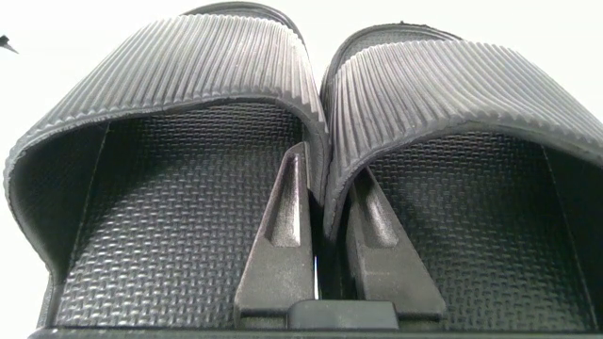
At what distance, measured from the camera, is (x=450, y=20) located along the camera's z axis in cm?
29.2

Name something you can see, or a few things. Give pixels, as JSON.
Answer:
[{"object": "black slippers", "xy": [188, 188]}]

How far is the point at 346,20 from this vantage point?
1.037 feet

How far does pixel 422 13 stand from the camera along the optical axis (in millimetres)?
299
